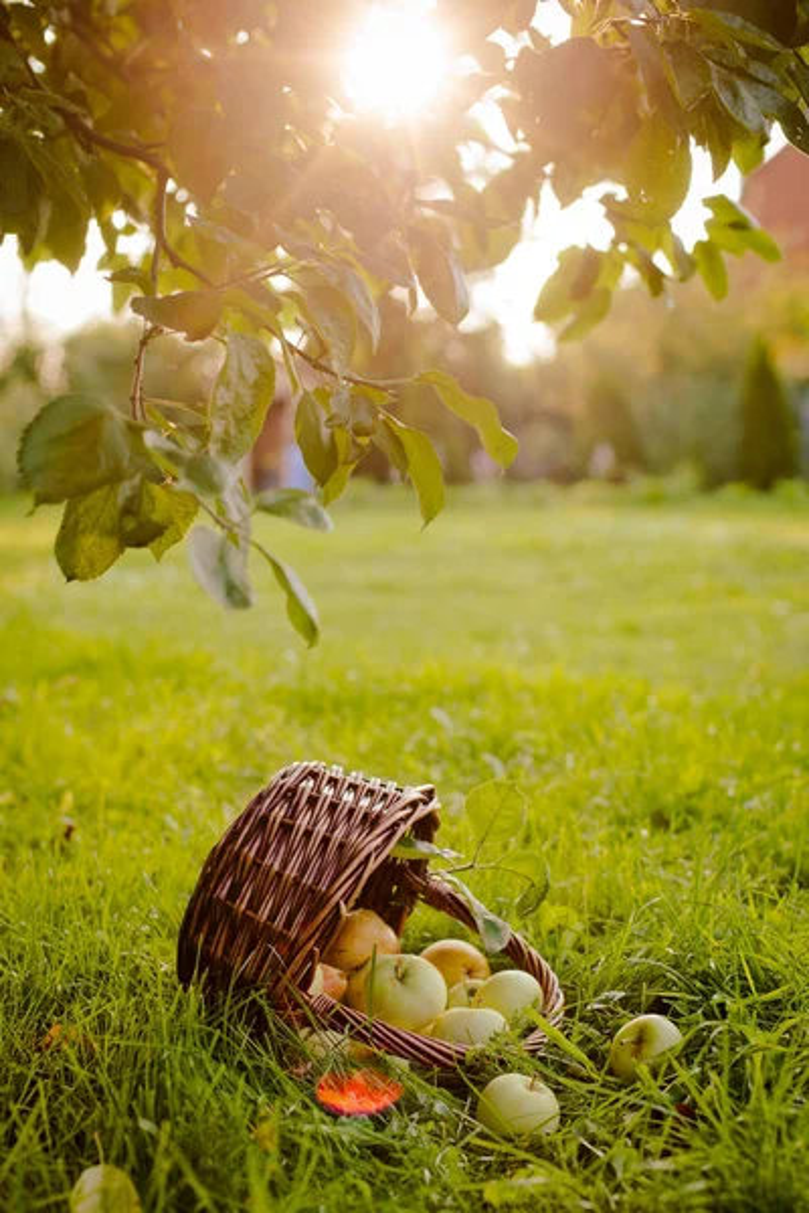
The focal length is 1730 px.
farthest of the surface at column 75, row 219 and the green leaf @ column 241, row 397: The surface at column 75, row 219.
camera proximity the surface at column 237, row 381 vs the apple @ column 399, row 991: The surface at column 237, row 381.
deeper object, the wicker basket @ column 312, row 896 vs the surface at column 555, row 920: The surface at column 555, row 920.
distance camera to the surface at column 128, row 63: 1.49 meters.
